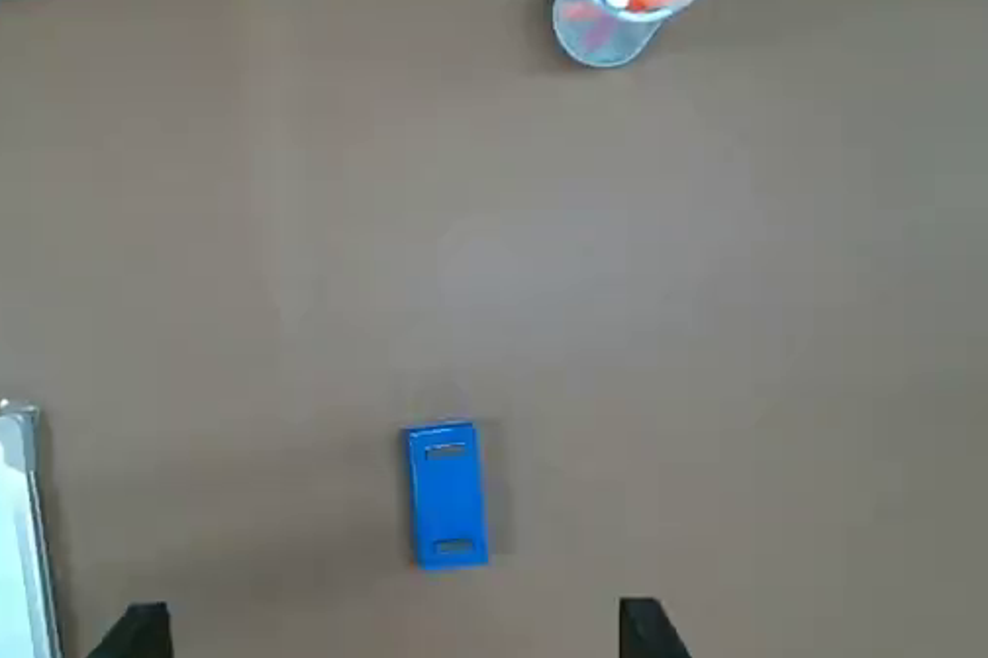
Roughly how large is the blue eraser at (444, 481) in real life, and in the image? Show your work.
Physical span ~ 10.8 cm
Edge pixels: (440, 426), (452, 566)
Apparent span = sqrt((452 - 440)**2 + (566 - 426)**2) = 141 px
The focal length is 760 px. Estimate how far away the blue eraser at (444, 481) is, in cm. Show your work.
Depth = focal length * physical span / apparent span = 760 * 10.8 / 141 = 58.2 cm
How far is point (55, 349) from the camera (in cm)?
59.9
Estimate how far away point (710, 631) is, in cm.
60.7
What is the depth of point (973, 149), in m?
0.62
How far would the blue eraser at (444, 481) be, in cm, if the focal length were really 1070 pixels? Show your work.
Depth = focal length * physical span / apparent span = 1070 * 10.8 / 141 = 82.0 cm
